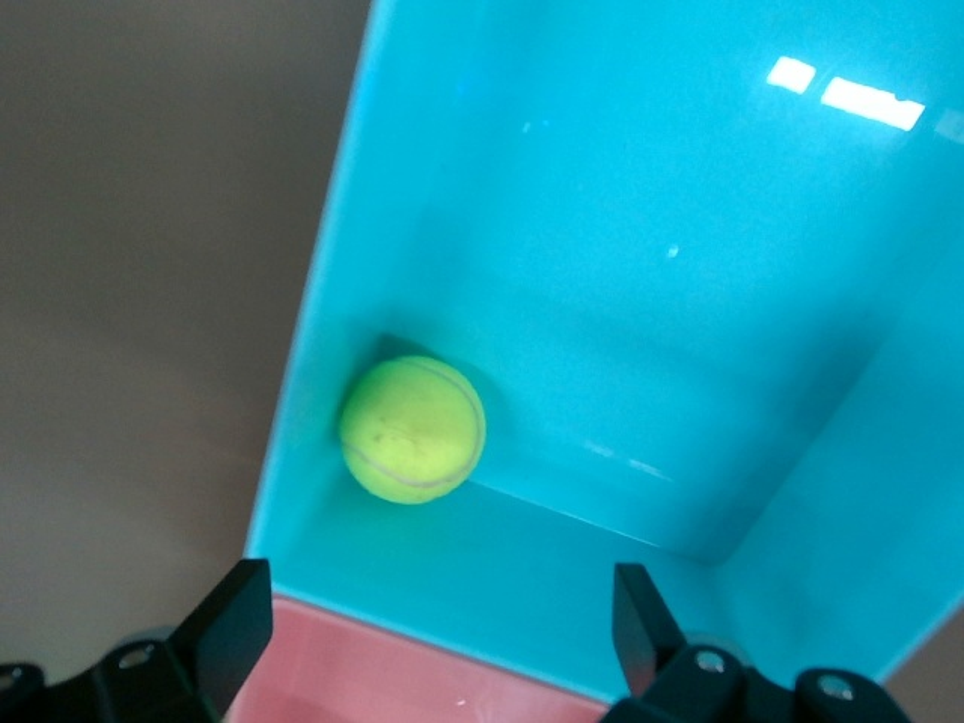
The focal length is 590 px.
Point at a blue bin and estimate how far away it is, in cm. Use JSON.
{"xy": [844, 91], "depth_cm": 21.4}
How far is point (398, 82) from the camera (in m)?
0.16
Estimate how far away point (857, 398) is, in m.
0.26
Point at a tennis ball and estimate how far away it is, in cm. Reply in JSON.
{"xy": [410, 430], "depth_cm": 22.4}
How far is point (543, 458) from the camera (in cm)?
29.2
